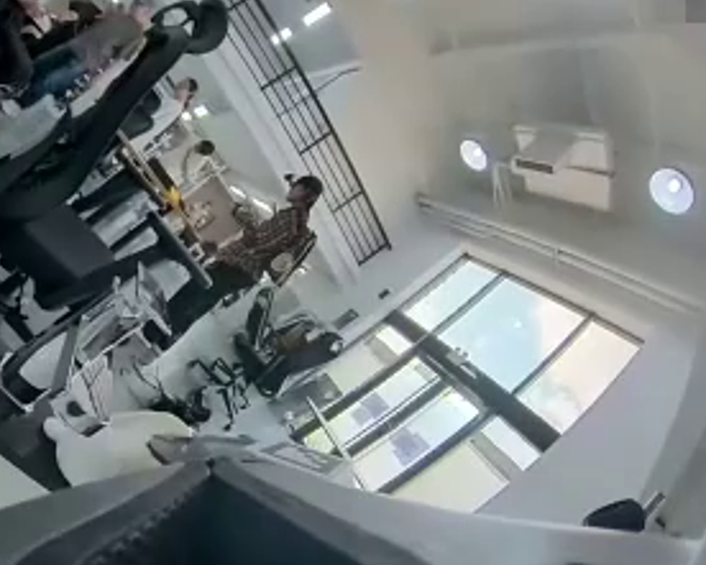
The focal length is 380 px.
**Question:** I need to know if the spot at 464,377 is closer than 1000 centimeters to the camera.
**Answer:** Yes.

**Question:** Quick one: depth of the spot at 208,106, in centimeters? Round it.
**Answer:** About 484 centimeters.

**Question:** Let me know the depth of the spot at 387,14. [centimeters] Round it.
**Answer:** About 504 centimeters.

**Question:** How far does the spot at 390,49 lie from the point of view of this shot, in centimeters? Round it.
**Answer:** About 537 centimeters.

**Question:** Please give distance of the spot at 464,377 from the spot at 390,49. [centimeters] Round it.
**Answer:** About 455 centimeters.

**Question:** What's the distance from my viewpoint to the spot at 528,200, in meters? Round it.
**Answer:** About 5.93 meters.

